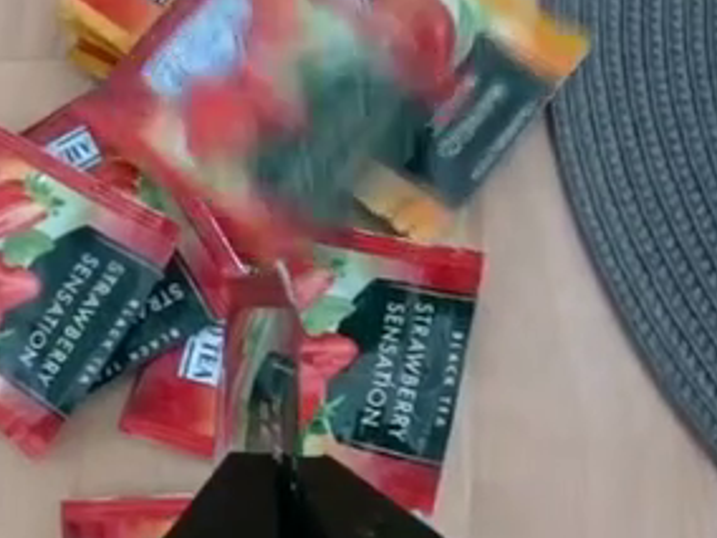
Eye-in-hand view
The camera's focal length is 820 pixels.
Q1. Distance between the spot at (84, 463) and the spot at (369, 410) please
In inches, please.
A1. 2.7

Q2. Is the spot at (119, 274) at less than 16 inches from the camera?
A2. yes

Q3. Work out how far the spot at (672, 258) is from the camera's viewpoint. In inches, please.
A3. 8.7

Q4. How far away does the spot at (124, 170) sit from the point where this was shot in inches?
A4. 8.2

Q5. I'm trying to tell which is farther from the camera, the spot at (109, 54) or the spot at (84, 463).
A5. spot at (109, 54)

